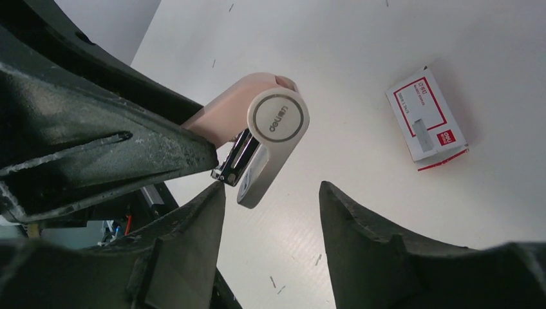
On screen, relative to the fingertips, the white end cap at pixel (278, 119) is higher.
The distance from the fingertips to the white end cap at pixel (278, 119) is 0.048 m.
